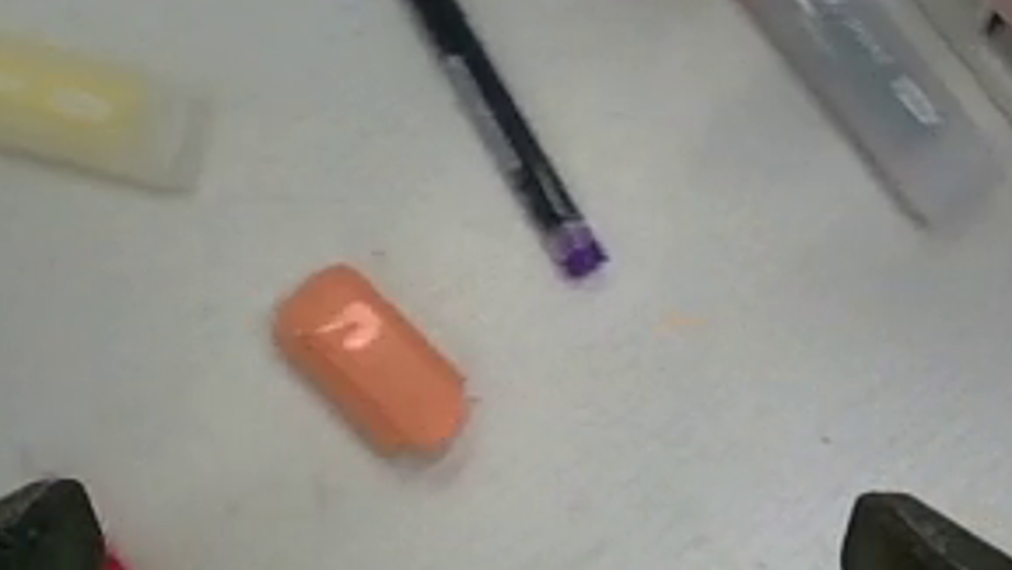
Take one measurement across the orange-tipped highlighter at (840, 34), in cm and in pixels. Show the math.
Real size ≈ 2.4 cm
Edges: (797, 68), (880, 4)
Apparent size = sqrt((880 - 797)^2 + (68 - 4)^2) = 105 px
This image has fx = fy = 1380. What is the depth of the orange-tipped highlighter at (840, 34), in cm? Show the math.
Depth = focal length * real size / apparent size = 1380 * 2.4 / 105 = 31.5 cm
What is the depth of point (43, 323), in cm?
29.8
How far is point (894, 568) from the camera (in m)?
0.131
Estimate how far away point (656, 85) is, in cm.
32.4
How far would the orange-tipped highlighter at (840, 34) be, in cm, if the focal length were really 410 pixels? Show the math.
Depth = focal length * real size / apparent size = 410 * 2.4 / 105 = 9.4 cm
